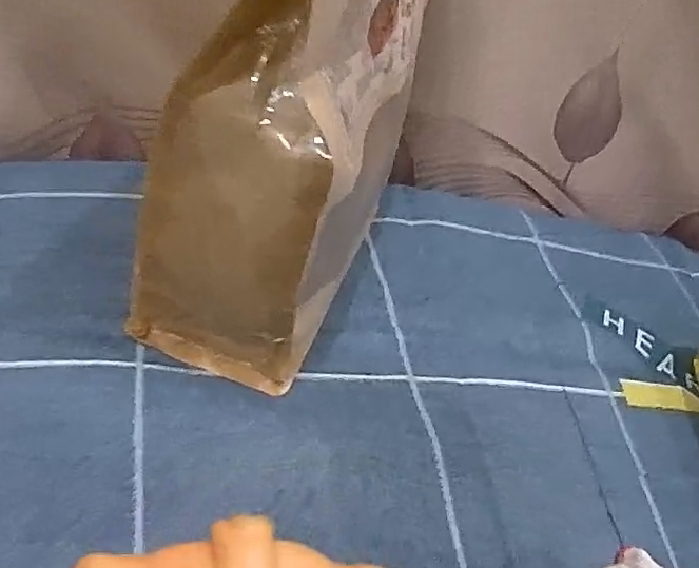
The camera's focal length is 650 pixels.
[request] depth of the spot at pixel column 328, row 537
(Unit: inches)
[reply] About 9.0 in.
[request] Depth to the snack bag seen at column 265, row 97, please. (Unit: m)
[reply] The camera is 0.194 m from the snack bag seen at column 265, row 97.
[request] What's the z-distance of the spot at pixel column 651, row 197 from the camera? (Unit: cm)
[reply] It's roughly 47.4 cm from the lens.
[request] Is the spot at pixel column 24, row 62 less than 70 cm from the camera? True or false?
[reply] True.
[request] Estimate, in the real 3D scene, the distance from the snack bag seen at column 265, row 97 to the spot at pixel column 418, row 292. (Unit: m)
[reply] Roughly 0.179 m.
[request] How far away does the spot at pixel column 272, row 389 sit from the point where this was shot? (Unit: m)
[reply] It's roughly 0.273 m from the lens.
